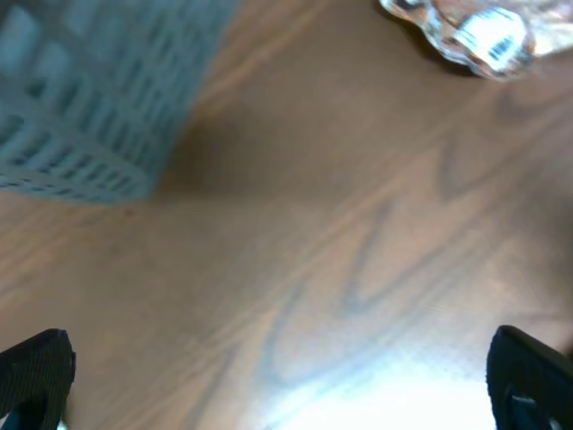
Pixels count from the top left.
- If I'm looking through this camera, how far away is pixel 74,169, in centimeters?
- 22.4 centimeters
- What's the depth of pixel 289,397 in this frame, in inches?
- 13.3 inches
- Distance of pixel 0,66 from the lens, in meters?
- 0.137 meters
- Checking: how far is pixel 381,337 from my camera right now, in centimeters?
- 34.5 centimeters
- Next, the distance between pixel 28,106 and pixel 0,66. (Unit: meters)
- 0.026 meters
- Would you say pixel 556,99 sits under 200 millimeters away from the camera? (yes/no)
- no
